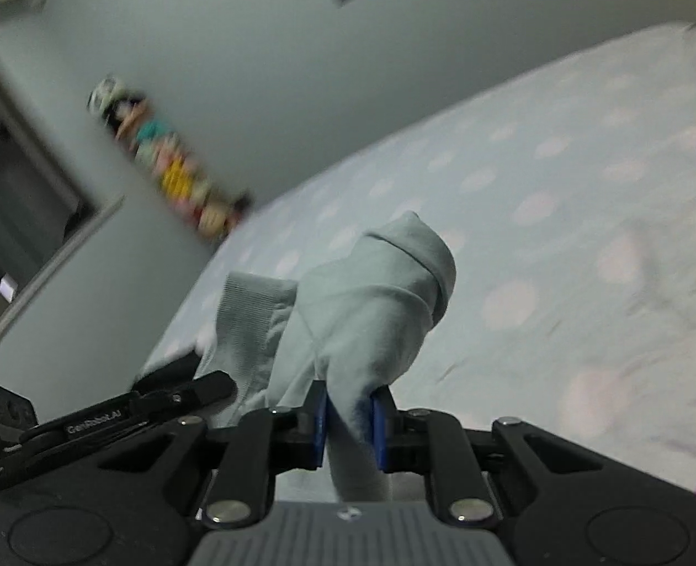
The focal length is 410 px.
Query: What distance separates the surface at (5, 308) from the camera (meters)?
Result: 1.323 m
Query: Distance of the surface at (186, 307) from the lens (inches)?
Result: 46.8 in
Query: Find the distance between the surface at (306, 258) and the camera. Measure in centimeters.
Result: 89.5 cm
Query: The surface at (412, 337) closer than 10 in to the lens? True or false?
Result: True
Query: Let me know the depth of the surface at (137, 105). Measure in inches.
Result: 77.7 in
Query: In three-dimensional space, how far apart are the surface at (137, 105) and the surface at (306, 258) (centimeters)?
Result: 181.9 cm
